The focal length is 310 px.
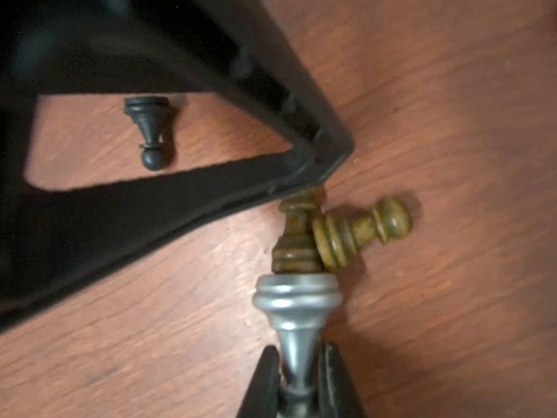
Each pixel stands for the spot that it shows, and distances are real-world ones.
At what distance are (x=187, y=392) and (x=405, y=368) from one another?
0.073 metres

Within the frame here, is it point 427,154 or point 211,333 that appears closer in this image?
point 427,154

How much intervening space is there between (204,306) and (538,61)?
0.403 feet

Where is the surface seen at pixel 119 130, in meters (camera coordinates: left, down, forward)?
(0.059, -0.028, 0.122)

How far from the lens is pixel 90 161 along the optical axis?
0.127 metres

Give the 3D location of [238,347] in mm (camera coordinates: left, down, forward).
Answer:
(12, 42, 108)

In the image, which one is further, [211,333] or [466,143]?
[211,333]

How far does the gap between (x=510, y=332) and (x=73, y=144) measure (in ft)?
0.527

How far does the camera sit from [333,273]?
0.316 feet

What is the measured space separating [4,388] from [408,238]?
0.552 feet

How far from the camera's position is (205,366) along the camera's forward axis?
0.112 meters

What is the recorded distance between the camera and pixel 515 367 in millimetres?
83

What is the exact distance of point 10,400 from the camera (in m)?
0.141

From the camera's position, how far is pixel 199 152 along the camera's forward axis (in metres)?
0.110

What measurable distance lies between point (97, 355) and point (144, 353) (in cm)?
2.1

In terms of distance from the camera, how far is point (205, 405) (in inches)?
4.42

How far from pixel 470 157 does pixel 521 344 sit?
5.0cm

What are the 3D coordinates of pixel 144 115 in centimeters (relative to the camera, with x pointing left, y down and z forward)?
(4.5, -3.0, 10.9)

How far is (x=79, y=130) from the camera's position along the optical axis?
0.128 metres

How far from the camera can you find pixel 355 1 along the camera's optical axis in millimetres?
92
